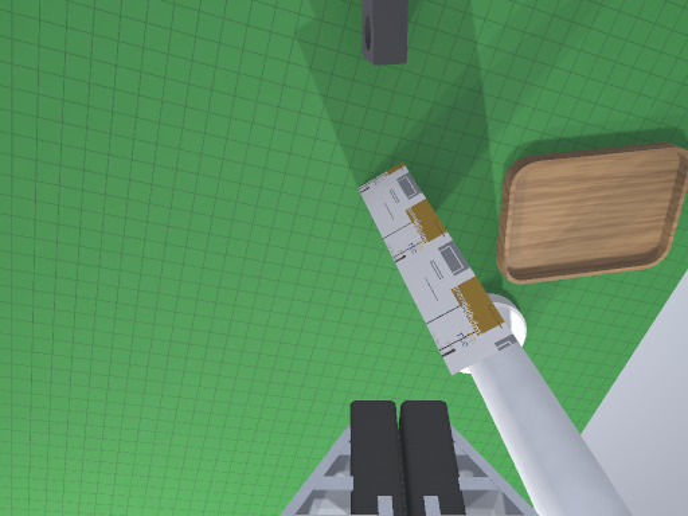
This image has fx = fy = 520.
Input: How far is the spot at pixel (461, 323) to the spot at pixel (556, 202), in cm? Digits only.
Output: 21.0
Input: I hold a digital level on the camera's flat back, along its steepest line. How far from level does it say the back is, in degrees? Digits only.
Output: 29
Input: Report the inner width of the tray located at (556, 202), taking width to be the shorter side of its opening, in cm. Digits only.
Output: 11.5
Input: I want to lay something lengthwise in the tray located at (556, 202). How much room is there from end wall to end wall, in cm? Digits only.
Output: 16.1
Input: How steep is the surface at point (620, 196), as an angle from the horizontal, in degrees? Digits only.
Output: 0
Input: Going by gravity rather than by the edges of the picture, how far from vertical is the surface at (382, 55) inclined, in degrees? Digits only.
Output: 90
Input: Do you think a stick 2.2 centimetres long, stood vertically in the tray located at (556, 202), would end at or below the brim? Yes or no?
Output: no
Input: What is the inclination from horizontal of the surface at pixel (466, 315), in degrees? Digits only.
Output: 72
